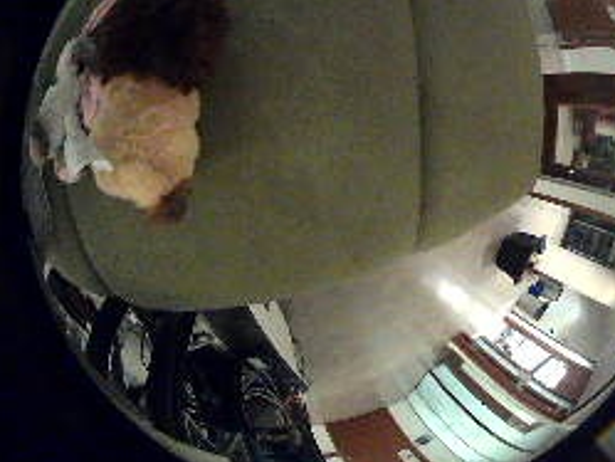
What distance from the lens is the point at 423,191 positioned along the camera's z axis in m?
0.20

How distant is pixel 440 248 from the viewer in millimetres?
909

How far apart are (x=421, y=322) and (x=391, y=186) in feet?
4.93

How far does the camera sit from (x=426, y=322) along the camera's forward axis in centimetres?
126.4

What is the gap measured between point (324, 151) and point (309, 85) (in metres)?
0.07

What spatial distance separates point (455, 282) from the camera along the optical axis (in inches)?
43.54

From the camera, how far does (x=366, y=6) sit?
8.8cm

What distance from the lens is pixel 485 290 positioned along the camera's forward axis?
133.2cm

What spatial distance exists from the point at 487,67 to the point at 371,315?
3.922 feet

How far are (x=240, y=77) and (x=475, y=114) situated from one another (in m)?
0.31

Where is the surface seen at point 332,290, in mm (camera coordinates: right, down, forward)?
(107, 285, 898)

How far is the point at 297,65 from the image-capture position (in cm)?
12.4

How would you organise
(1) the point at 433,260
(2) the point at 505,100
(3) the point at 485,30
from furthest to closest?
(1) the point at 433,260, (2) the point at 505,100, (3) the point at 485,30

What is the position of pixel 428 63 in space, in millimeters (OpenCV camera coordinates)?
(135, -189, 121)

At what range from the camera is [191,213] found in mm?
183

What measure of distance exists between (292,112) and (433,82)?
176 mm

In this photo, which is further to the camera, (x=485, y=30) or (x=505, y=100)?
(x=505, y=100)

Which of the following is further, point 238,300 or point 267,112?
point 238,300

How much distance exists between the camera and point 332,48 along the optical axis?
116mm

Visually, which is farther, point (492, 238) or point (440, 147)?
point (492, 238)

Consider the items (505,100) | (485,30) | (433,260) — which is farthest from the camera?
(433,260)

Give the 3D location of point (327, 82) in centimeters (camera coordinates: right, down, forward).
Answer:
(1.2, -13.4, 13.4)

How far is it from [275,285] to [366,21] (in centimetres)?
32.2
